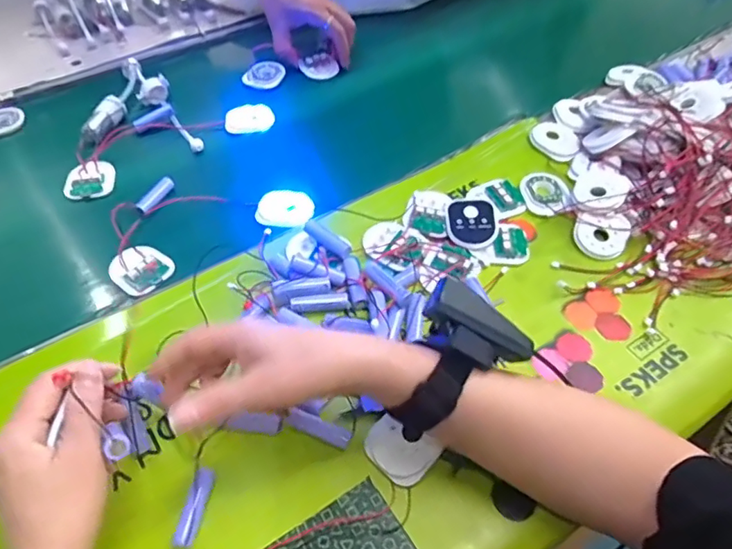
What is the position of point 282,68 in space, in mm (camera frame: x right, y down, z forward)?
(-115, -283, 750)

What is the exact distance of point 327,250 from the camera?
50.5 centimetres

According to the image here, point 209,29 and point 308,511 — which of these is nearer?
point 308,511

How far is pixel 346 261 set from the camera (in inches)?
19.57

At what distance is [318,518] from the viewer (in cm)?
37.4

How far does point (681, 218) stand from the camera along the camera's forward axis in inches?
20.90

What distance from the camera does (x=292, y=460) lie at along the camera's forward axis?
0.405 meters

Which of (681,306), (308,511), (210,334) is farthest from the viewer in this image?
(681,306)

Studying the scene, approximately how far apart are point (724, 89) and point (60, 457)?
27.89 inches

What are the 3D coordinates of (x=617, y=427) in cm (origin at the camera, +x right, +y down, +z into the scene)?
(15.5, 9.5, 33.7)

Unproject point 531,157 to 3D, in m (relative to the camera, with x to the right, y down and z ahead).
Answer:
(0.185, -0.132, 0.611)

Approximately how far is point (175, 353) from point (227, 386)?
5.7cm

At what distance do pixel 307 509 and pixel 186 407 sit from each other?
14.0 centimetres

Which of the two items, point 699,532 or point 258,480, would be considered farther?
point 258,480

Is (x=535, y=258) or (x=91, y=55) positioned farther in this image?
(x=91, y=55)

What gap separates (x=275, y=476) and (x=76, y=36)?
2.375ft

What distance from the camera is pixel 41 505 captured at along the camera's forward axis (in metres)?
0.294

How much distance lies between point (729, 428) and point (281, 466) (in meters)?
1.102

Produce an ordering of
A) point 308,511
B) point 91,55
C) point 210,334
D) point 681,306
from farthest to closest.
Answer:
point 91,55 → point 681,306 → point 308,511 → point 210,334

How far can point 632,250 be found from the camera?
525 mm

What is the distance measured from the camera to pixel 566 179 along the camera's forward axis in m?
0.571

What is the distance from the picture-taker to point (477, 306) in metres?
0.339

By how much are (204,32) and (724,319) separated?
75.9cm
